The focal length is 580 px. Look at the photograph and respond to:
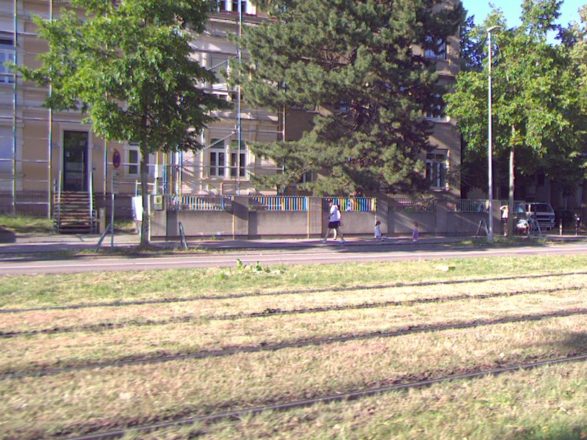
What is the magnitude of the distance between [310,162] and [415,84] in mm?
6768

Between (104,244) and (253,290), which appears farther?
(104,244)

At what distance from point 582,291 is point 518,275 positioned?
1903 millimetres

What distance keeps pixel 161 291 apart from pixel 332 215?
637 inches

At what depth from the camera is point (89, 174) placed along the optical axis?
103 ft

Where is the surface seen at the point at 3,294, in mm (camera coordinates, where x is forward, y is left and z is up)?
(8464, 4007, -990)

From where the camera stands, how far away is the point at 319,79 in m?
25.9

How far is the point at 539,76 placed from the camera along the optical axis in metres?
22.9

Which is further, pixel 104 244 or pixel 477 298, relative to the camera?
pixel 104 244

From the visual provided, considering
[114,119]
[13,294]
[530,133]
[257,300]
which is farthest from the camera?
[530,133]

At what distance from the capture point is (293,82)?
85.9 ft

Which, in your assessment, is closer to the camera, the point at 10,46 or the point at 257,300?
the point at 257,300

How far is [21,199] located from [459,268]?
83.0 feet

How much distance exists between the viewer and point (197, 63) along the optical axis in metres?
18.3

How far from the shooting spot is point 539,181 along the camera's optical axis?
58007mm

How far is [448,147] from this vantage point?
38788 millimetres

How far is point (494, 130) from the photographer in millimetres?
25104

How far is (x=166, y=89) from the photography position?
1819 centimetres

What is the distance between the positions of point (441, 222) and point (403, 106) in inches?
240

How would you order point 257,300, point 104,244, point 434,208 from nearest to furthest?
1. point 257,300
2. point 104,244
3. point 434,208

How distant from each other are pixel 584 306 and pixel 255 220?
1917 cm

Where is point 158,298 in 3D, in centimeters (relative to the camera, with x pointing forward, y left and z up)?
(787, 175, -98)

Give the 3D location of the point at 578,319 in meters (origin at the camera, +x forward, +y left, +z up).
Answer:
(6.43, -3.22, -1.08)
